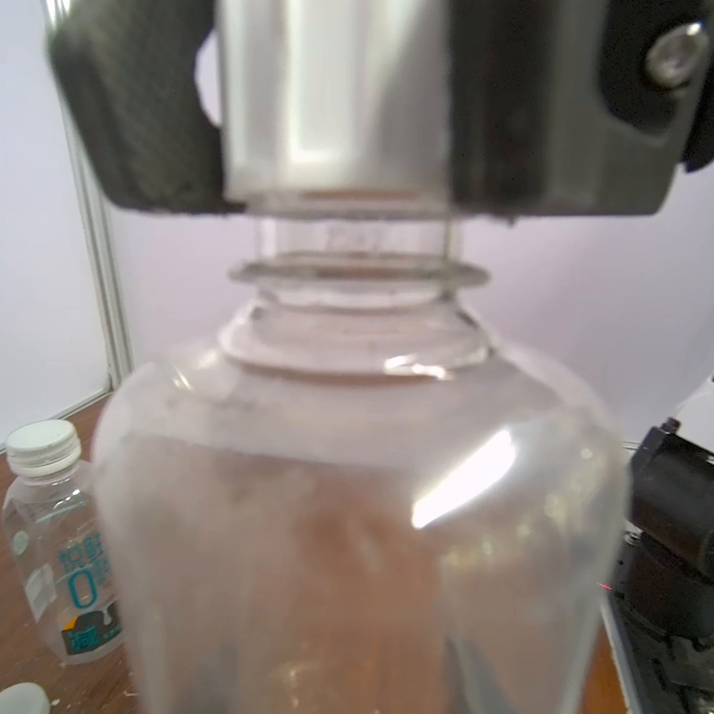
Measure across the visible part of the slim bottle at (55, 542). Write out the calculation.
Actual span ~ 16.7 cm
Edge pixels: (32, 423), (80, 663)
Span in pixels = sqrt((80 - 32)**2 + (663 - 423)**2) = 245 px
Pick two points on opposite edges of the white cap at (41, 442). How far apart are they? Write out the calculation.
Actual span ~ 3.4 cm
Edge pixels: (36, 422), (49, 474)
Span in pixels = sqrt((49 - 36)**2 + (474 - 422)**2) = 54 px
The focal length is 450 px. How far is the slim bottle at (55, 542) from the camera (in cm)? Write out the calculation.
Distance = focal length * actual span / span in pixels = 450 * 16.7 / 245 = 30.7 cm
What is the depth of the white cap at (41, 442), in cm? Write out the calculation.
Distance = focal length * actual span / span in pixels = 450 * 3.4 / 54 = 28.3 cm
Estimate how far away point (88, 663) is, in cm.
32.6
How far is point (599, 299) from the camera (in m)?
0.54
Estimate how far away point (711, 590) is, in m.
0.31
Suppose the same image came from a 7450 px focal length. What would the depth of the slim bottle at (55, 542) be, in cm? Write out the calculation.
Distance = focal length * actual span / span in pixels = 7450 * 16.7 / 245 = 507.8 cm
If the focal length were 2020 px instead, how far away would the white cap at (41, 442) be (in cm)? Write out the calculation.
Distance = focal length * actual span / span in pixels = 2020 * 3.4 / 54 = 127.2 cm
